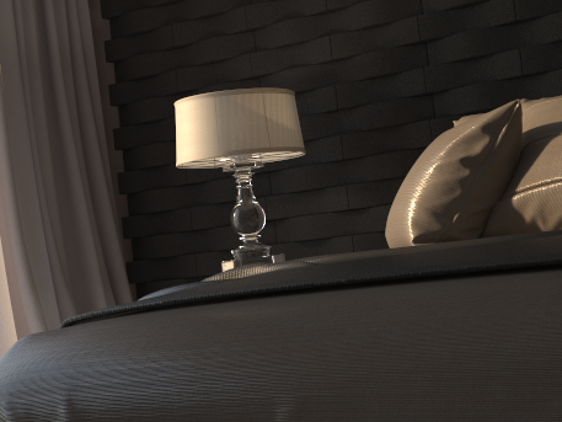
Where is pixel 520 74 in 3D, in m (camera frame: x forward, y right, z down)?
(3.80, 0.86, -0.49)

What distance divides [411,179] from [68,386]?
118 centimetres

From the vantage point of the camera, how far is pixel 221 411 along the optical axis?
183 centimetres

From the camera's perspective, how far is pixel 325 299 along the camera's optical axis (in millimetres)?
1938

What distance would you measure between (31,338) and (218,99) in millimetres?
1590

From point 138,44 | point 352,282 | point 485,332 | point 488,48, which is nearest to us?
point 485,332

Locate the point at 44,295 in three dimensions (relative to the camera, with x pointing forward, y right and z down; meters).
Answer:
(4.50, -0.93, 0.33)

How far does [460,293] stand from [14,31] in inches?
128

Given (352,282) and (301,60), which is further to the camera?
(301,60)

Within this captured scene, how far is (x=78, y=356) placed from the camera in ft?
7.01

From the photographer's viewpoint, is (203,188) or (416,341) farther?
(203,188)

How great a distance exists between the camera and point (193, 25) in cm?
470

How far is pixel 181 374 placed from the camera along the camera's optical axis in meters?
1.92

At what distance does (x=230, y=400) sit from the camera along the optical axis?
183cm

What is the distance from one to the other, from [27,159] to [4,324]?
681mm

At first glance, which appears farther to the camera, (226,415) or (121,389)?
(121,389)

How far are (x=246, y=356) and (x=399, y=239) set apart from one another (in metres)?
1.17

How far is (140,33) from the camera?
4.90 metres

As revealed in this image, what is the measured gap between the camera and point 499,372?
1556mm

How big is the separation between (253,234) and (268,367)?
6.97 ft

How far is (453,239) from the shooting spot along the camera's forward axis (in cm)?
276

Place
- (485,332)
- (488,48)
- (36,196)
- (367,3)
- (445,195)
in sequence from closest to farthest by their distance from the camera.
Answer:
(485,332)
(445,195)
(488,48)
(367,3)
(36,196)

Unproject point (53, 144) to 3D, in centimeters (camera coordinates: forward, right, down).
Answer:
(480, -96, -29)
